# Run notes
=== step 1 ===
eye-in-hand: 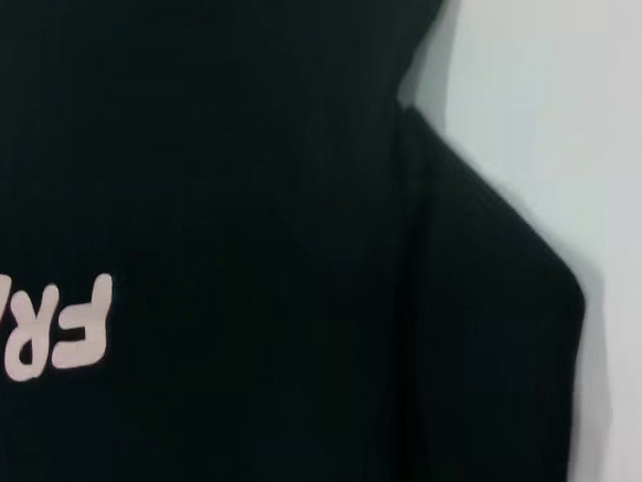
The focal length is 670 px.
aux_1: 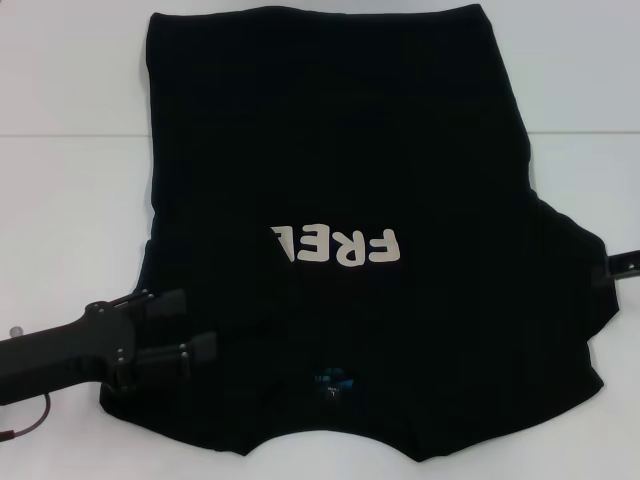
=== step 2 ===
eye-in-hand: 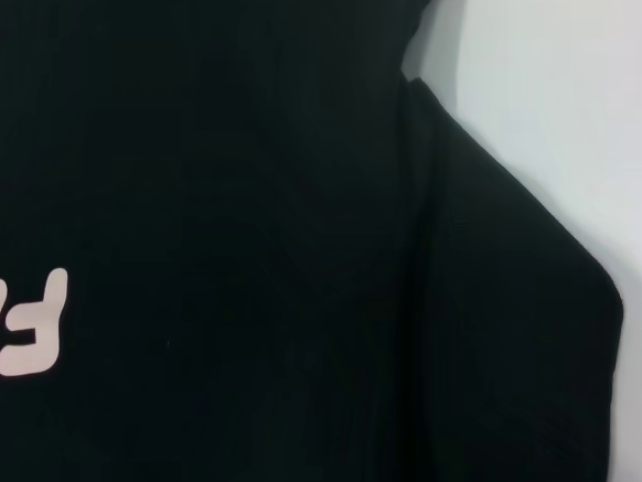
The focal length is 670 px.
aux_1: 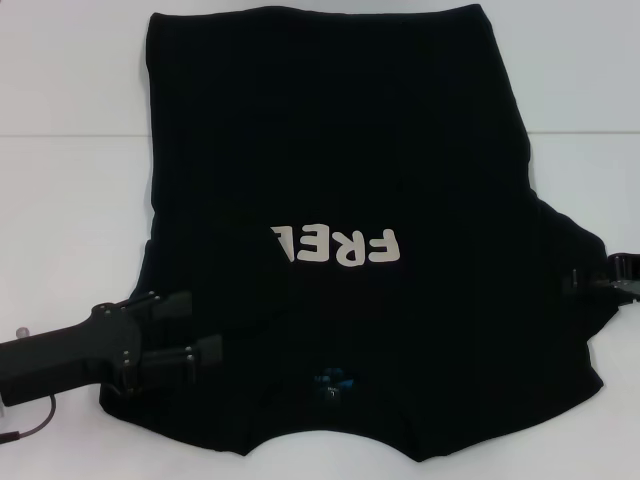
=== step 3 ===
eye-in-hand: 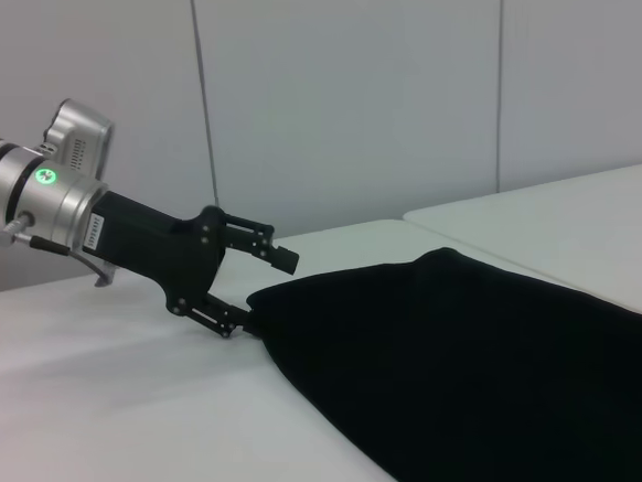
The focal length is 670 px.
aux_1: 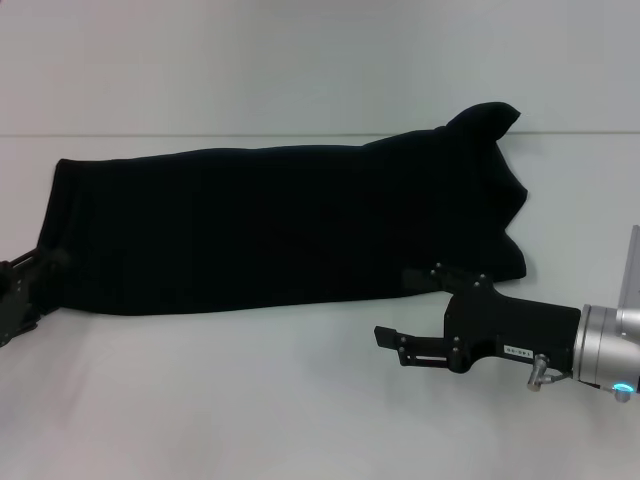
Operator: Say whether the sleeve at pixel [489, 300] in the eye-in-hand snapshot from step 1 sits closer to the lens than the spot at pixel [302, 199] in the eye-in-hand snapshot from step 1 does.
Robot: yes
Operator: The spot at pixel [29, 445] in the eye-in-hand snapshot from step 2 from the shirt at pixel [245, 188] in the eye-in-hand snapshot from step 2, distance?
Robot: My estimate is 138 millimeters.
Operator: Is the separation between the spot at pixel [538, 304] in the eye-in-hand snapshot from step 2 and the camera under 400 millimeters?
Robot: yes
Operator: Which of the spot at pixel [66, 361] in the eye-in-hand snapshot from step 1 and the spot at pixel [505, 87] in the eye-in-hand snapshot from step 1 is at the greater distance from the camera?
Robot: I think the spot at pixel [66, 361] in the eye-in-hand snapshot from step 1.
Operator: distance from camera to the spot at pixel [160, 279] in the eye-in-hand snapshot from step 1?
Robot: The camera is 332 millimeters from the spot at pixel [160, 279] in the eye-in-hand snapshot from step 1.
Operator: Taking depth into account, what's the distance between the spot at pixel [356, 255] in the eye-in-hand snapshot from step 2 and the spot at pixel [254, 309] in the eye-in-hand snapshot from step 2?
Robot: Straight line: 45 millimeters.
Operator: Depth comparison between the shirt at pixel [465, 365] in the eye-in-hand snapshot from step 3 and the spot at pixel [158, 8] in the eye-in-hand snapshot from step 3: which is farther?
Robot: The spot at pixel [158, 8] in the eye-in-hand snapshot from step 3, I'd say.
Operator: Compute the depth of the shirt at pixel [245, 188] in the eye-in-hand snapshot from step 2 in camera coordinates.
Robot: Maybe 277 millimeters.
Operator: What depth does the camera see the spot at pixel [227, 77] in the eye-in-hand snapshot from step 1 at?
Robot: I'd estimate 358 millimeters.
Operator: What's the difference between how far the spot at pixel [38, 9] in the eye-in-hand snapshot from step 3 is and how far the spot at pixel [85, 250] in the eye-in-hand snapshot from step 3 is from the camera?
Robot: The spot at pixel [38, 9] in the eye-in-hand snapshot from step 3 is farther by 219 millimeters.
